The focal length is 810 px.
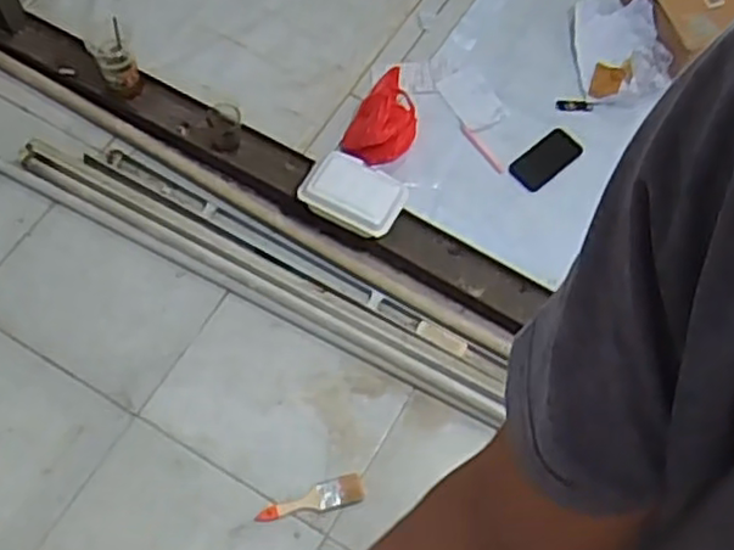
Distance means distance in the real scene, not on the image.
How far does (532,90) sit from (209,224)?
75.0 cm

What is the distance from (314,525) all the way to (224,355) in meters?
0.35

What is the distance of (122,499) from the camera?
139.5cm

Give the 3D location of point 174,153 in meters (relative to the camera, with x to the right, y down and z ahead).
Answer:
(-0.385, -0.243, 1.629)

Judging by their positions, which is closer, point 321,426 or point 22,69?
point 321,426

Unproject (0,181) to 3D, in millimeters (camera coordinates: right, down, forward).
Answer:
(-729, -185, 1624)

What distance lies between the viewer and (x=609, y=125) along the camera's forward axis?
1705mm

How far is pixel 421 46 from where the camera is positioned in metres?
1.78

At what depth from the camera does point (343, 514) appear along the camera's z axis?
1390 millimetres

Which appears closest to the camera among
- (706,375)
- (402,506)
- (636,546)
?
(706,375)

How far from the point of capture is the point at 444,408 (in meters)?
1.46

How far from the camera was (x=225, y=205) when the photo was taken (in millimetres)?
1610

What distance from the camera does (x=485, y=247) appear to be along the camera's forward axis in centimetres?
156.7

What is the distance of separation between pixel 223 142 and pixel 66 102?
0.35 m

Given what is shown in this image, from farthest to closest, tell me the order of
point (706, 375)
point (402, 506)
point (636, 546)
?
point (402, 506) → point (636, 546) → point (706, 375)

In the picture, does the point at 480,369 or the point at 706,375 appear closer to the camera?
the point at 706,375

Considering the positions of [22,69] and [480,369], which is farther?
[22,69]

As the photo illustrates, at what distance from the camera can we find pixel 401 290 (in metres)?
1.53

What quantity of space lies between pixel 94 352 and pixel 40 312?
0.13 m

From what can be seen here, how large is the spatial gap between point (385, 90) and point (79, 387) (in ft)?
2.72

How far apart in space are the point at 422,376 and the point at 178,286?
488 millimetres

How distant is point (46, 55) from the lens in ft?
5.67

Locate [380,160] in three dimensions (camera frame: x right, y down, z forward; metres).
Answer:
(0.027, -0.230, 1.612)
